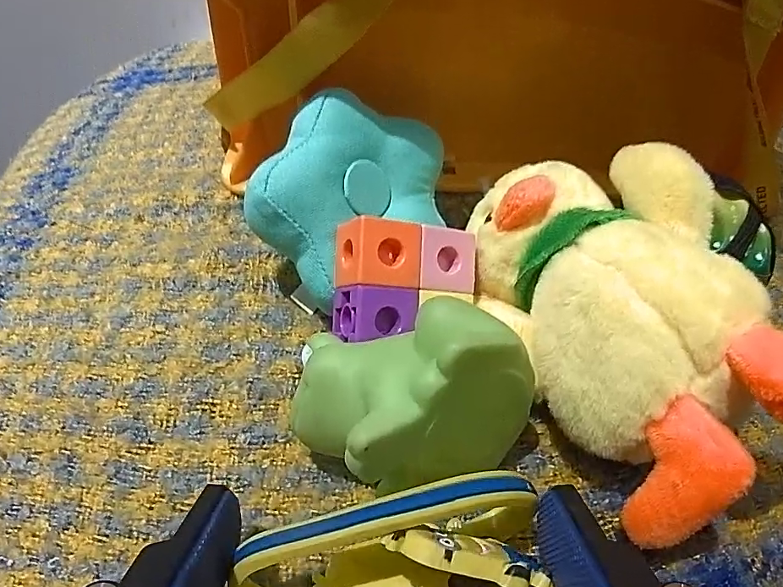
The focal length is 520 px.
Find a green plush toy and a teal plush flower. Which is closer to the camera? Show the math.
Green plush toy: at (424, 405), depth ≈ 10.9 cm
Teal plush flower: at (349, 161), depth ≈ 16.3 cm
Depths: 10.9 < 16.3
Closer: green plush toy
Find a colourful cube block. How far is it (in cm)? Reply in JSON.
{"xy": [447, 249], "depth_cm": 15.7}
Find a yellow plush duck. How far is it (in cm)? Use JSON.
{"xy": [649, 340], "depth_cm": 11.1}
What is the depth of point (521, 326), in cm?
14.8
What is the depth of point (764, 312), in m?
0.110
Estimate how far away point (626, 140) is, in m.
0.206
